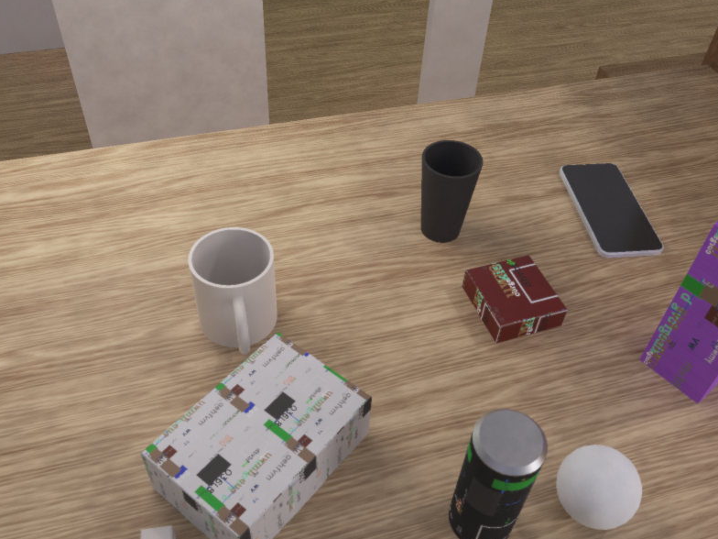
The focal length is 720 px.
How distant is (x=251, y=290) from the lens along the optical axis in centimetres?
66.2

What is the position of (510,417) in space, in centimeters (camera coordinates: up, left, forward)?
(-10.6, -10.9, 51.8)

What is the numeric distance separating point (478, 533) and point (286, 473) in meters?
0.157

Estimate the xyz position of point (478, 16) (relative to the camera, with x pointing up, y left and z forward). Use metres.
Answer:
(0.620, -0.294, 1.775)

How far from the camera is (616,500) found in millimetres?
560

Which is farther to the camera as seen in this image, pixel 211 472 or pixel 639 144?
pixel 639 144

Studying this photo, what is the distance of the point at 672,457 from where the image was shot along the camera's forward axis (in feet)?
2.142

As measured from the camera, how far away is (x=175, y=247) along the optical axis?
805mm

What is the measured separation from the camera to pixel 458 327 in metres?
0.745

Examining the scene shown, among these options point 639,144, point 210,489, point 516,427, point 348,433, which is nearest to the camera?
point 516,427

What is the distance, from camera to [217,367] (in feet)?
2.291

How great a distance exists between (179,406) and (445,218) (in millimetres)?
344

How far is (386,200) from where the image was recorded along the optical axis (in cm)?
87.6

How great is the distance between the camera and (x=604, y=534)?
0.601 metres

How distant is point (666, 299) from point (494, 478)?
389 millimetres

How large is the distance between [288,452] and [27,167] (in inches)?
21.44

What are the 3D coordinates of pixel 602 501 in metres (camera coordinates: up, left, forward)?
(-0.180, -0.189, 0.562)

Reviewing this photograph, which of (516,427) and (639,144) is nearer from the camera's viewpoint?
(516,427)

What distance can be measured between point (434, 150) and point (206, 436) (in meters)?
0.396

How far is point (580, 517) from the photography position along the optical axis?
1.890 ft

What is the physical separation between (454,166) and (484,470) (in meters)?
0.400

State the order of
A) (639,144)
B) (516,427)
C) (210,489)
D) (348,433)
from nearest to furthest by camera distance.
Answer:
1. (516,427)
2. (210,489)
3. (348,433)
4. (639,144)

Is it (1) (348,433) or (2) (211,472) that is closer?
(2) (211,472)
